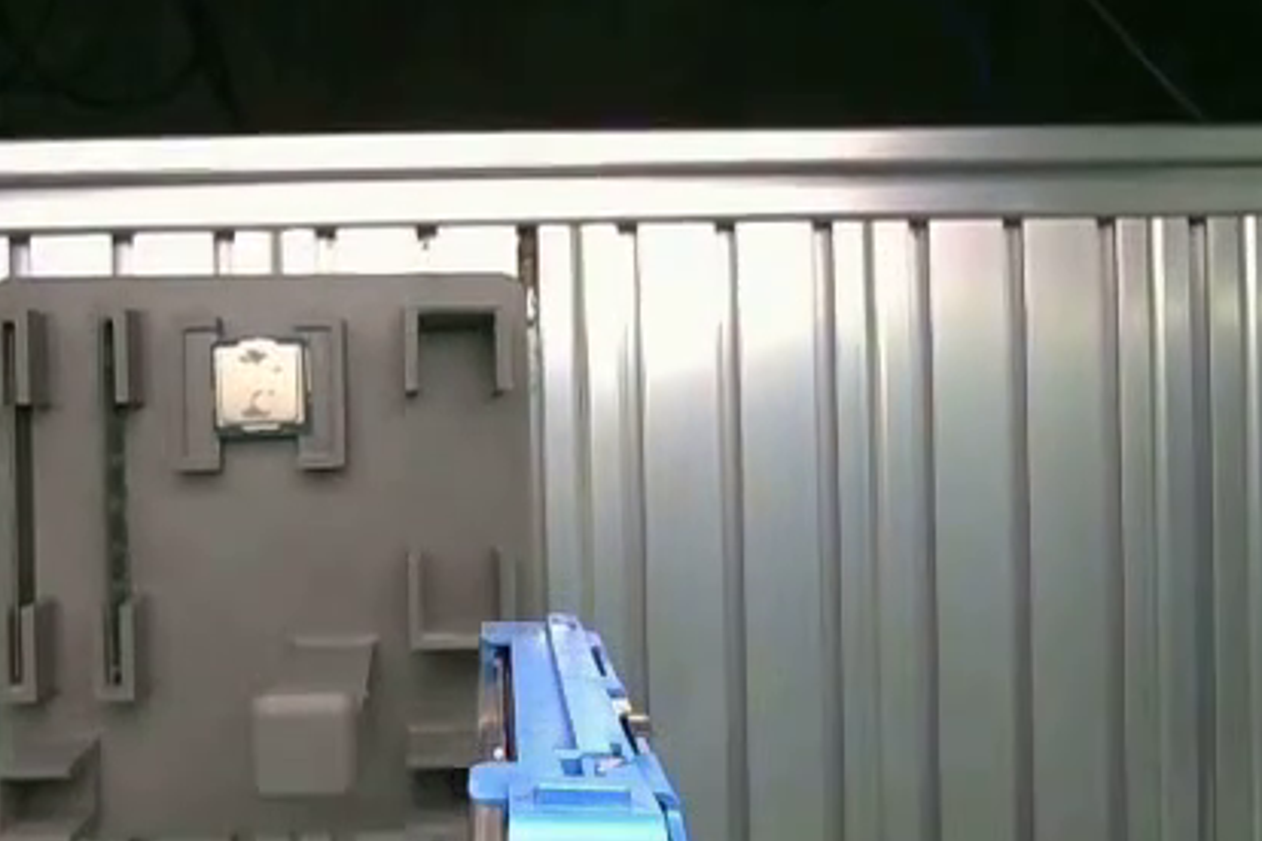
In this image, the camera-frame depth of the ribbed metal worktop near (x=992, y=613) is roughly 49 centimeters.
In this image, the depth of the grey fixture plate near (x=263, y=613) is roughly 47 centimeters.
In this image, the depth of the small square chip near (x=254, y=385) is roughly 45 centimeters.
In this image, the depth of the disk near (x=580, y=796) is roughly 14 centimeters.
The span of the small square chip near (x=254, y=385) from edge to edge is 3 centimeters.
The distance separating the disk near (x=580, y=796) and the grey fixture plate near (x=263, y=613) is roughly 35 centimeters.
